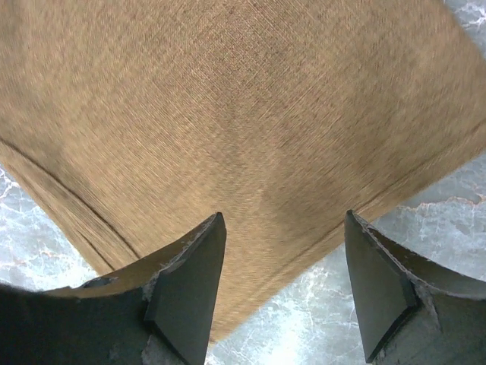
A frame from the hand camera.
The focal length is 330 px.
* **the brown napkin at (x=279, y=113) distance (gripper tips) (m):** 0.058
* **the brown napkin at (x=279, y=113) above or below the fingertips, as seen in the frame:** above
